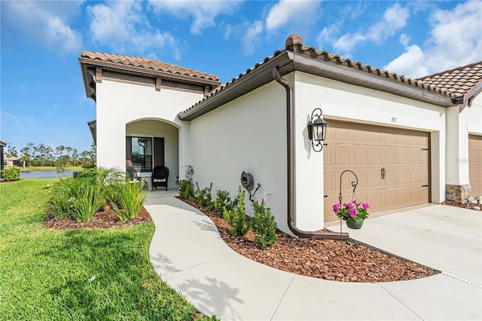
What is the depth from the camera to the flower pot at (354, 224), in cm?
395.1
